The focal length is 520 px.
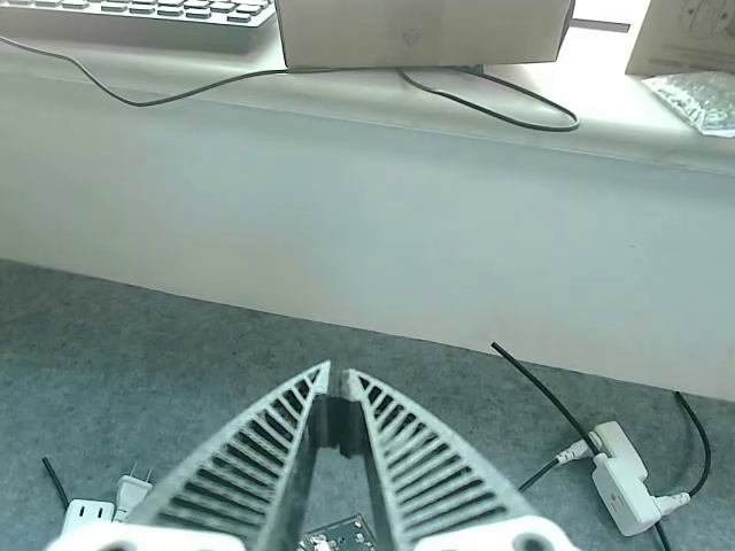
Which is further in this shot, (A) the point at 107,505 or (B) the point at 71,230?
(B) the point at 71,230

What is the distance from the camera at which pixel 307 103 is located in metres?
0.355

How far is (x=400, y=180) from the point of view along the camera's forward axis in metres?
0.407

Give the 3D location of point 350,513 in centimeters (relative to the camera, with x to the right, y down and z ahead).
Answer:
(-2.4, 18.4, 40.2)

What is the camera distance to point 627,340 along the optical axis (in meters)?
0.474

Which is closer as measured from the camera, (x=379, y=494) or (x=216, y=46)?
(x=379, y=494)

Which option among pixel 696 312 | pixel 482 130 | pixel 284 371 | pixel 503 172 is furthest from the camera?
pixel 284 371

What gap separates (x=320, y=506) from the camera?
1.329 feet

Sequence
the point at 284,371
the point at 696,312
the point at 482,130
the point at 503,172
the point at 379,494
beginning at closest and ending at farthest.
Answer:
the point at 379,494, the point at 482,130, the point at 503,172, the point at 696,312, the point at 284,371

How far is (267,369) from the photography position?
19.78 inches

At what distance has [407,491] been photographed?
90 millimetres

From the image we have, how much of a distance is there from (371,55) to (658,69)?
19.8cm

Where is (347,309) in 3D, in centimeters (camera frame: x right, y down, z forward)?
(-3.5, 3.4, 52.8)

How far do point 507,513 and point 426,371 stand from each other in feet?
1.407

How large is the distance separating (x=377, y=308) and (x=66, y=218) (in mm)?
327

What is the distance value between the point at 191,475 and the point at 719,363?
0.508 metres

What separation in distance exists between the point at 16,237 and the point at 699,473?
0.710m

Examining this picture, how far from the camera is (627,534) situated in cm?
39.2

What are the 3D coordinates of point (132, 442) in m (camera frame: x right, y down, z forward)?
(-0.209, 0.140, 0.438)

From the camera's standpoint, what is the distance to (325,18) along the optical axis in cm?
32.8

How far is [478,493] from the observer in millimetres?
88

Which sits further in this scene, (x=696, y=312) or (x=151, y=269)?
(x=151, y=269)

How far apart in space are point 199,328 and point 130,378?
0.261ft
